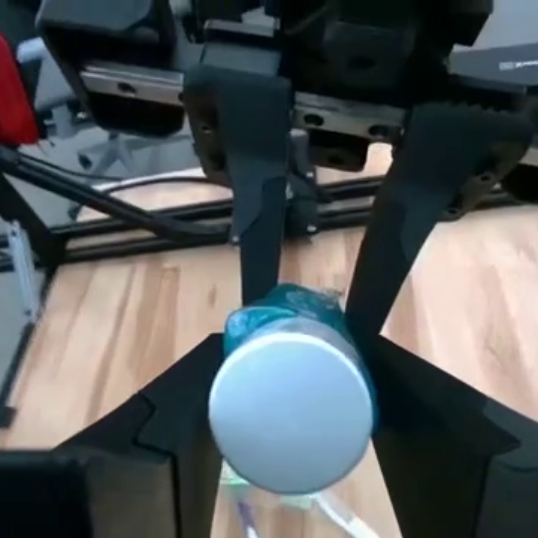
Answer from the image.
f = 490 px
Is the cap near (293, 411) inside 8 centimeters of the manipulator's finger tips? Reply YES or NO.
YES

